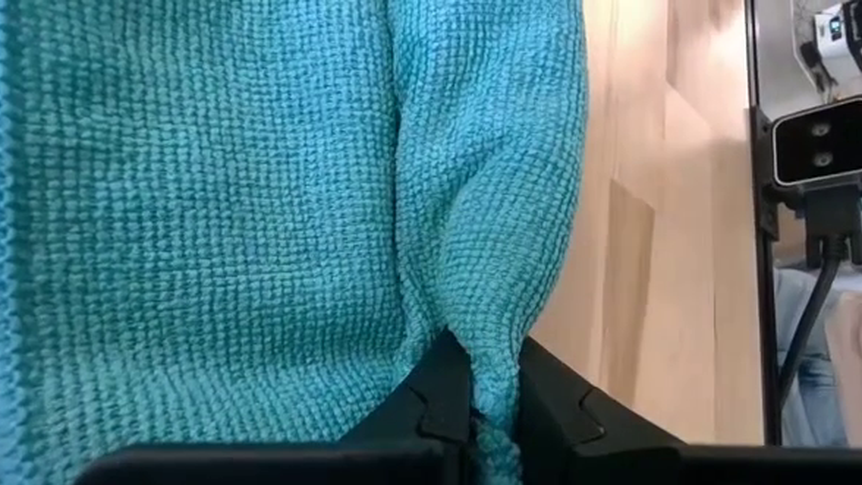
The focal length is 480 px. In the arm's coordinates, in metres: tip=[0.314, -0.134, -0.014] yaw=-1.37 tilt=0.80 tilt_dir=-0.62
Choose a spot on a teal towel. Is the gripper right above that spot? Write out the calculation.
Teal towel: at (491, 384)
Going straight down, the gripper lands at: (441, 350)
Error right in the image ≈ -0.017 m (measured parallel to the ground, though from here the point appears right of the landing spot)
Error up in the image ≈ -0.006 m
Image right, in the arm's axes = (cos(yaw), sin(yaw)) = (cos(-1.37), sin(-1.37)) = (0.199, -0.980)
Image up, in the arm's axes = (-sin(yaw), cos(yaw)) = (0.980, 0.199)
Move = error right * image right + error up * image up = -0.017 * (0.199, -0.980) + (-0.006) * (0.980, 0.199) = (-0.009, 0.015) m
Goal = tip + move = (0.314, -0.134) + (-0.009, 0.015) = (0.305, -0.119) m
Length of the move = sqrt((-0.009)^2 + 0.015^2) = 0.017 m
Lined up (within 0.02 m)? 0.017 < 0.02, so yes
